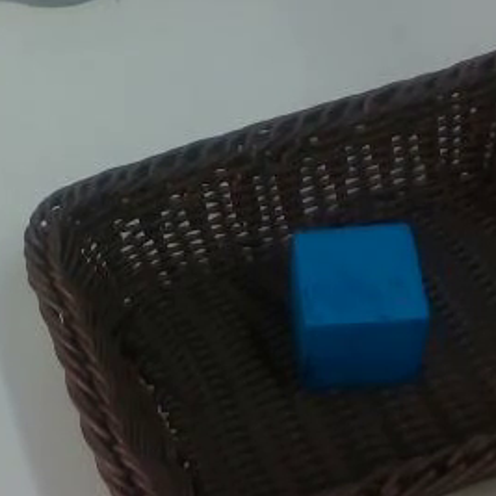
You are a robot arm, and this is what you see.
Width across the blue cube, please. I need it in centimetres.
=> 5.3 centimeters
